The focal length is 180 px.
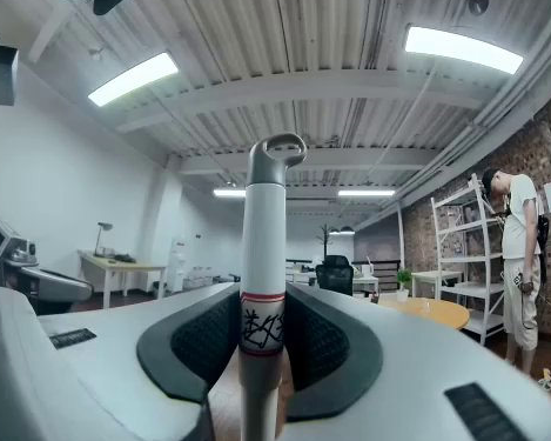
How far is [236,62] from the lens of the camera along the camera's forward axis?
2.17m

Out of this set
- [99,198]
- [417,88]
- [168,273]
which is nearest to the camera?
[417,88]

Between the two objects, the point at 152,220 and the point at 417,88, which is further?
the point at 152,220

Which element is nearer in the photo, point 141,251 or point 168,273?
point 141,251

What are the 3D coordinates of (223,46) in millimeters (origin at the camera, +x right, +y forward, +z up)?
(-758, 1867, 2586)

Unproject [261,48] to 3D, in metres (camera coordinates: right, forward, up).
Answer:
(-0.180, 1.935, 2.533)

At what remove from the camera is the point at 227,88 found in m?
2.51

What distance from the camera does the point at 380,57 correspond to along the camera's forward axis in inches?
72.69

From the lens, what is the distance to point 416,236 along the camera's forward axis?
5.77m

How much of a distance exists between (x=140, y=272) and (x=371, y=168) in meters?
7.17

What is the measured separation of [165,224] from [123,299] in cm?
245.2

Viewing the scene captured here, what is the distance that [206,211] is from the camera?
793.3cm

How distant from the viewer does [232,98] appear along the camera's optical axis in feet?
8.06

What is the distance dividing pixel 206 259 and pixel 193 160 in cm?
474.0

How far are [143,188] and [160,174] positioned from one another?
769mm

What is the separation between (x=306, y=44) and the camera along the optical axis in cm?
183.7

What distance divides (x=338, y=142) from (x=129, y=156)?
565.5 cm

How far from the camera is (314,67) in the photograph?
2.19m

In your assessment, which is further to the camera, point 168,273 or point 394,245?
point 394,245

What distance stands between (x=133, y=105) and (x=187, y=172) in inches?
105.85

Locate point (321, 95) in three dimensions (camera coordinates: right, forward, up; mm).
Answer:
(733, 2301, 1881)

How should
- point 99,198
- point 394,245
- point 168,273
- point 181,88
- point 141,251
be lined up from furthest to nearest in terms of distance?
point 394,245
point 168,273
point 141,251
point 99,198
point 181,88

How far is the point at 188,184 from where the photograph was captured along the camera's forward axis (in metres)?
6.33
